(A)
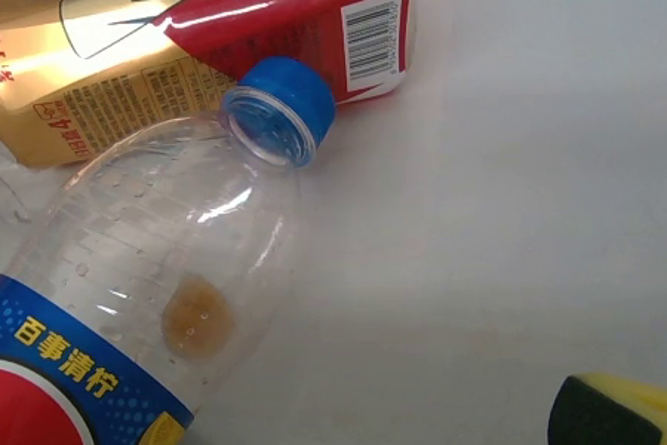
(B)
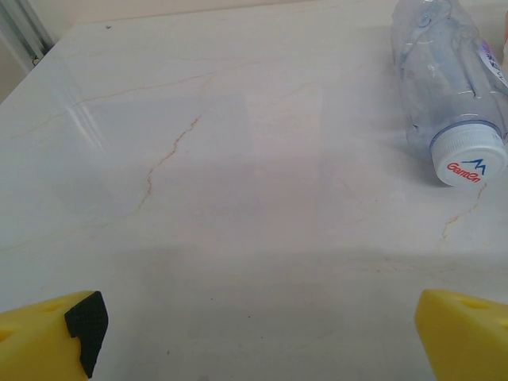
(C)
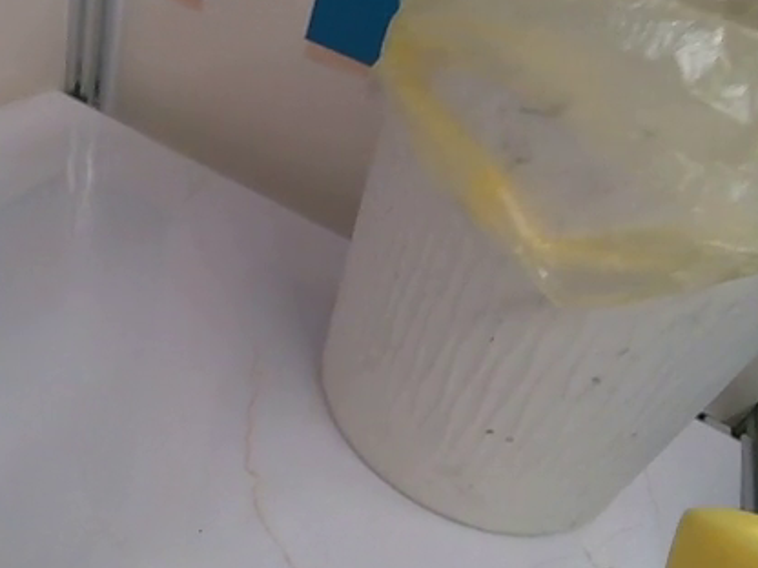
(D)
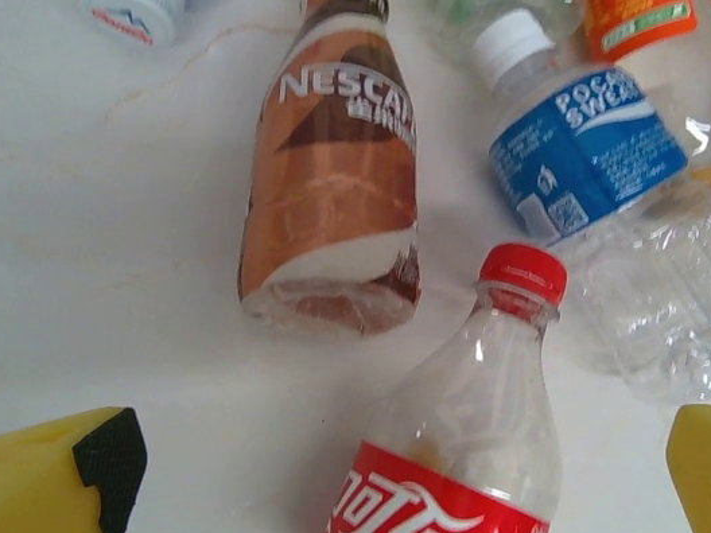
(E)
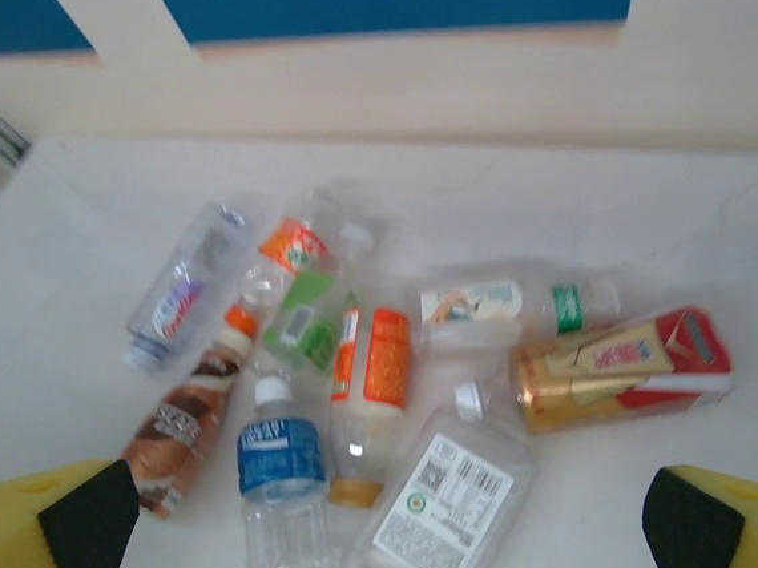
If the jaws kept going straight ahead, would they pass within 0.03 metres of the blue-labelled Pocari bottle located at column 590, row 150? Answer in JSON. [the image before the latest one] {"value": false}
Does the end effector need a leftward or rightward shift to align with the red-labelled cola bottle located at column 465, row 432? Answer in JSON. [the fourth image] {"value": "right"}
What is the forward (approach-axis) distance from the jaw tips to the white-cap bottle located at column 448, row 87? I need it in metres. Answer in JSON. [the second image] {"value_m": 0.110}
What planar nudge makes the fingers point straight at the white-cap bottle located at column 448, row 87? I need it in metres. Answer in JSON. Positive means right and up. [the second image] {"right_m": 0.105, "up_m": 0.049}
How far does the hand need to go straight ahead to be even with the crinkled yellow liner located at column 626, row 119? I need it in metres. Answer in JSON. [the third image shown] {"value_m": 0.189}
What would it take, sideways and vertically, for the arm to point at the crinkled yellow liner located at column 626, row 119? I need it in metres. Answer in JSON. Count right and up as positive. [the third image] {"right_m": 0.115, "up_m": 0.013}
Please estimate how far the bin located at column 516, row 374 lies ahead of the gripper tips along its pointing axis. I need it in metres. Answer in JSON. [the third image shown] {"value_m": 0.224}
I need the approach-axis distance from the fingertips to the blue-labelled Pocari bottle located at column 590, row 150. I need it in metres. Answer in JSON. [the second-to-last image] {"value_m": 0.109}
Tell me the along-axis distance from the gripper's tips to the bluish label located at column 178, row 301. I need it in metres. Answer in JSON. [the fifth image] {"value_m": 0.358}
